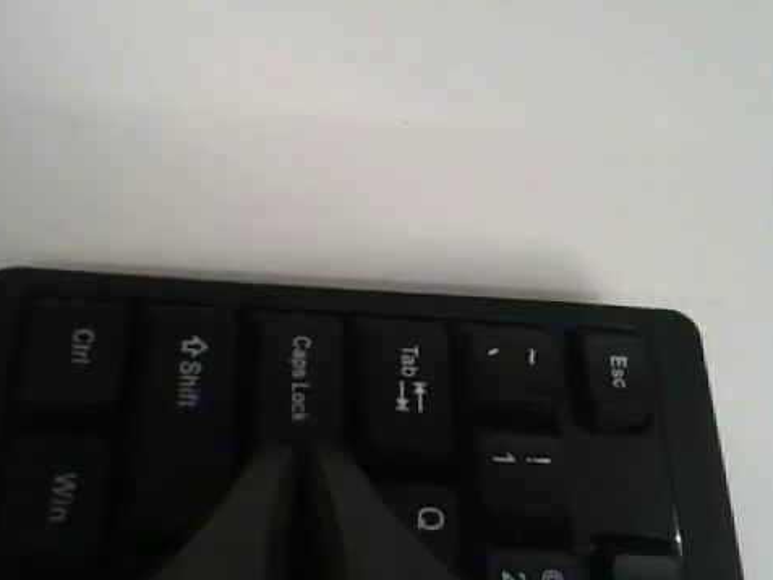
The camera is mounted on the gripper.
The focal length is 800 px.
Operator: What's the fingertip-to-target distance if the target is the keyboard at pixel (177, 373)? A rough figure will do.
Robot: 4 cm
